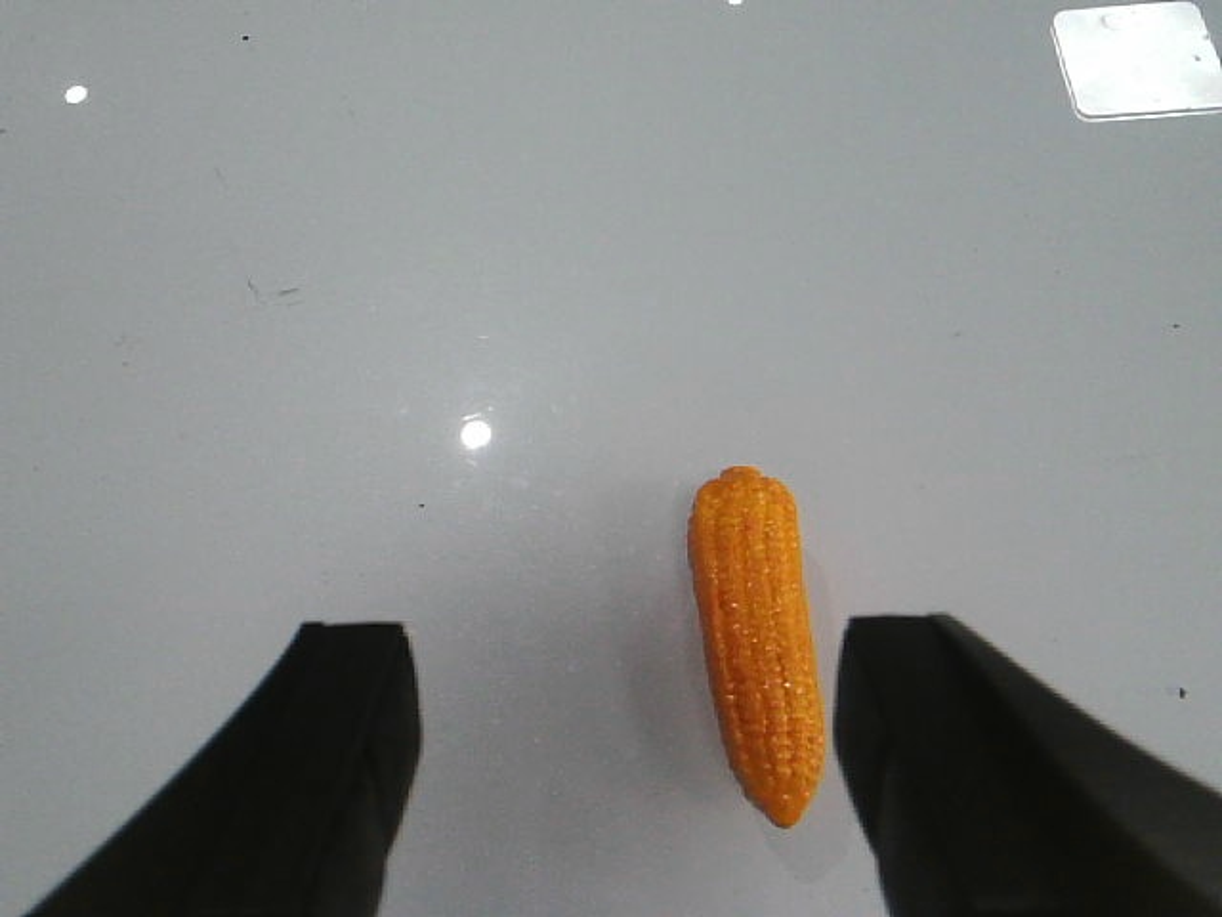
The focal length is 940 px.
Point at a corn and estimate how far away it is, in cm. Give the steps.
Position in the image: (745, 545)
Edge pixels: (734, 469), (780, 825)
Apparent size = √((780 - 734)² + (825 - 469)²) = 359 px
Real size ≈ 13.7 cm
Distance = focal length × real size / apparent size = 940 × 13.7 / 359 = 35.9 cm
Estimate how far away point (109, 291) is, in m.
0.537
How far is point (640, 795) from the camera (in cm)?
37.5
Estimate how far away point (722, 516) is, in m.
0.381
